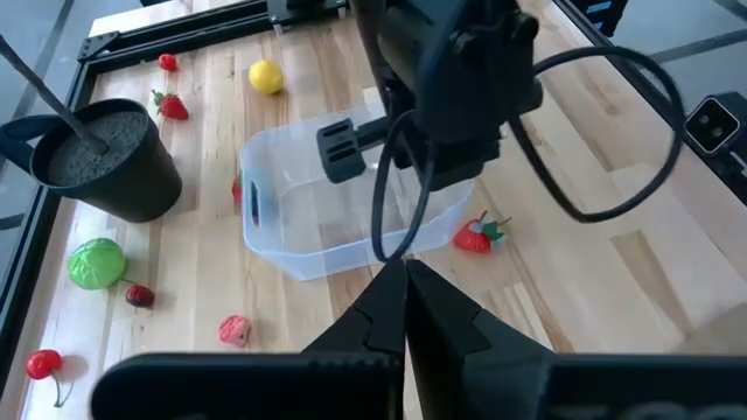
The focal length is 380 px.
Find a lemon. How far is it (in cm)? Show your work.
Pixel: (265, 75)
Endpoints: (253, 64), (278, 89)
Size in the image = √((278 − 253)² + (89 − 64)²) = 35 px
Actual size ≈ 4.7 cm
Depth = focal length × actual size / size in the image = 380 × 4.7 / 35 = 51.0 cm
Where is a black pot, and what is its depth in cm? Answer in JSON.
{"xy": [135, 191], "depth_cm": 38.5}
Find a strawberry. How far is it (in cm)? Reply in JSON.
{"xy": [169, 104], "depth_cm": 50.1}
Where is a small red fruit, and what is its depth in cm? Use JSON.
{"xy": [141, 298], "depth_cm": 36.3}
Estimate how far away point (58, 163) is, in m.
0.38
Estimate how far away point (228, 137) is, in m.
0.49
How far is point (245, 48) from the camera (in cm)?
58.9
